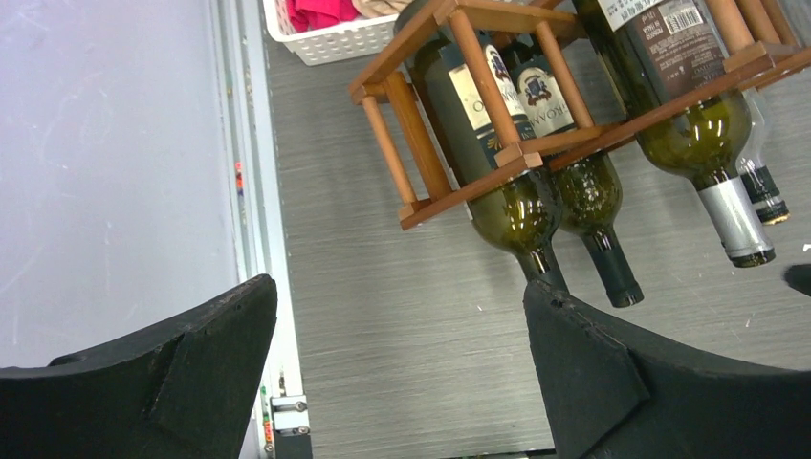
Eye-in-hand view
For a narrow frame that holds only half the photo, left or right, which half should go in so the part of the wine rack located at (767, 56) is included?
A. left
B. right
B
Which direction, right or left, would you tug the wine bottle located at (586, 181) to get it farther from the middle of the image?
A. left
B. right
B
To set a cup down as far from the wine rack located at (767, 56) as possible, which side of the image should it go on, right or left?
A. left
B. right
A
